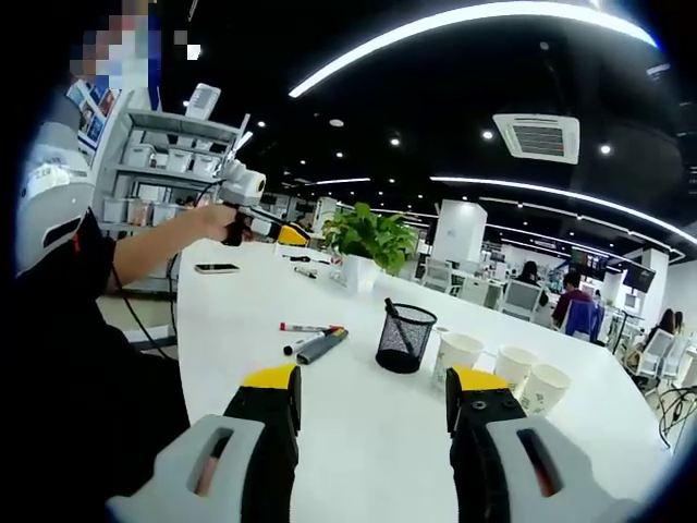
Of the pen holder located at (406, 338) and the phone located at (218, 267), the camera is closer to the pen holder.
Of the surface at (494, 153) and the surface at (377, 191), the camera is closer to the surface at (494, 153).
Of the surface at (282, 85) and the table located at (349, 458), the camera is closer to the table located at (349, 458).
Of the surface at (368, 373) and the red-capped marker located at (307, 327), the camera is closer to the surface at (368, 373).
